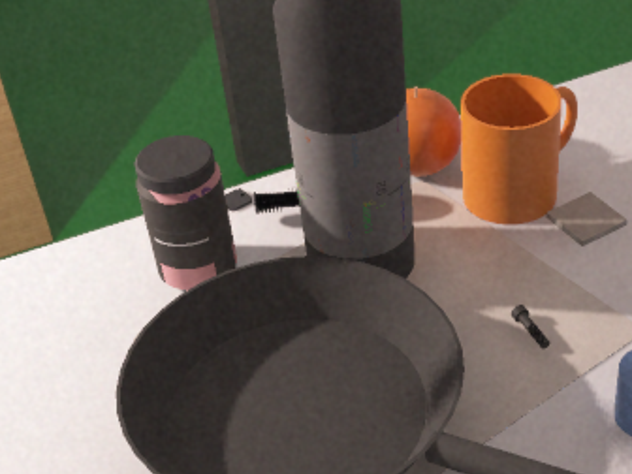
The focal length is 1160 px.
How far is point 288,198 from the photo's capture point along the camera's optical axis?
0.984m

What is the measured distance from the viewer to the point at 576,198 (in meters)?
0.976

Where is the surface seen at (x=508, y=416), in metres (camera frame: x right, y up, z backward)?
(0.136, -0.126, -0.803)

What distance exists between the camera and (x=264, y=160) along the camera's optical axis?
8.523 ft

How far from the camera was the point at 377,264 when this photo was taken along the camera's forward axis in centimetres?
89.5

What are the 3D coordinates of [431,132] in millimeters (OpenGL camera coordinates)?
(98, 88, -980)

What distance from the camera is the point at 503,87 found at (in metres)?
0.971

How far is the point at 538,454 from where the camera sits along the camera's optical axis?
0.776 m

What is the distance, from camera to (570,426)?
0.792m

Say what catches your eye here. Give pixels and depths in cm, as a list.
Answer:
- bottle (345,91): 79.4 cm
- mug (514,158): 92.2 cm

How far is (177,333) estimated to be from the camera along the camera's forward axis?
2.831ft
